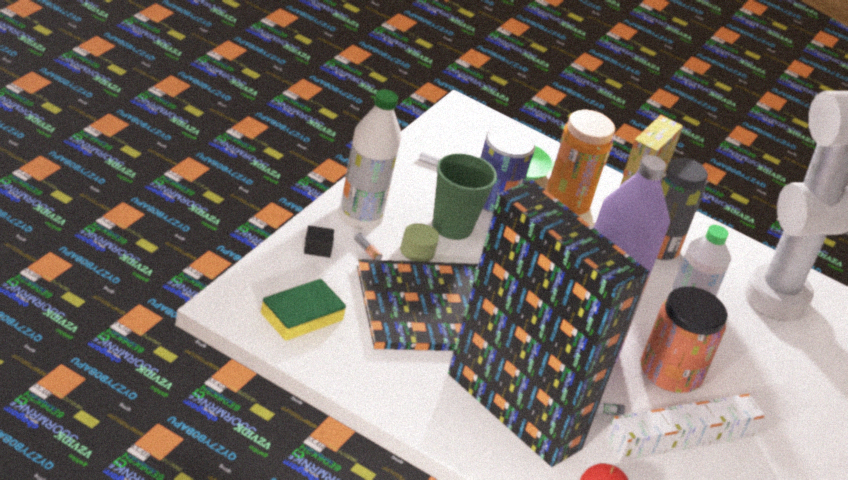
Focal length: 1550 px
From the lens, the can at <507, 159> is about 2.20 m away.
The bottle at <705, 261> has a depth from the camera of 2.12 m.
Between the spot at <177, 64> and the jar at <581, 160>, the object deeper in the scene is the spot at <177, 64>.
